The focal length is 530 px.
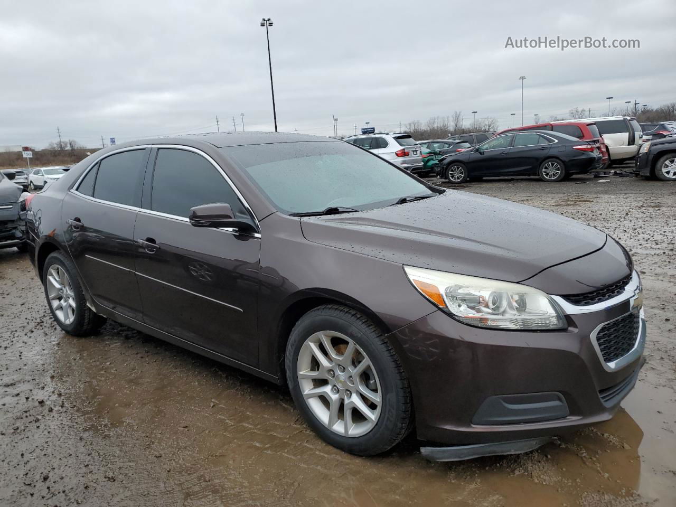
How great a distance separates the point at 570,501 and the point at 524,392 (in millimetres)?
519

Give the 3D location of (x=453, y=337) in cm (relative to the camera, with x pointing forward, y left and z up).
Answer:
(220, -48, -35)

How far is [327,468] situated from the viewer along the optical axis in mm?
2551

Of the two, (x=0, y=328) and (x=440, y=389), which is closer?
(x=440, y=389)

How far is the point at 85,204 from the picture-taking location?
414 cm

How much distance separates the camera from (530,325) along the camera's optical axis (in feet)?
7.19

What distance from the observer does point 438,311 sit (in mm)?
2244

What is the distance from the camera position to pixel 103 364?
13.0ft

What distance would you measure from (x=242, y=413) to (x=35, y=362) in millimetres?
1981

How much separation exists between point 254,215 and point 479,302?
136 centimetres

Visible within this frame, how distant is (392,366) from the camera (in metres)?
2.35

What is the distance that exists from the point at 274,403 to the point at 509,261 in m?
1.71

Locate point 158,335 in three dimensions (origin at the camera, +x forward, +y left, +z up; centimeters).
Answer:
(364, 123, -56)

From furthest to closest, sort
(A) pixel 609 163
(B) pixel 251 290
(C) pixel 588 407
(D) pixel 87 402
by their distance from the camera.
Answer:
(A) pixel 609 163 → (D) pixel 87 402 → (B) pixel 251 290 → (C) pixel 588 407

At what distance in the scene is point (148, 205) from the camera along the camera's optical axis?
3.59 meters

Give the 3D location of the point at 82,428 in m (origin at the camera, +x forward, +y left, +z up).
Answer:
(3.07, 1.48, -1.01)

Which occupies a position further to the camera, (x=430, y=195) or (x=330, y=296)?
(x=430, y=195)

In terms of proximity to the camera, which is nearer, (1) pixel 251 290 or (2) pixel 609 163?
(1) pixel 251 290

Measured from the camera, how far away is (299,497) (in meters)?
2.37

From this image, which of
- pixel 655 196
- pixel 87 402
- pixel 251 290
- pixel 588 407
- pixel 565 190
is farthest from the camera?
pixel 565 190

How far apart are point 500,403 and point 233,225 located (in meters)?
1.64

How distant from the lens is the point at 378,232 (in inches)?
104

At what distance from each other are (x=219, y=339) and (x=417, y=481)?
1394 millimetres
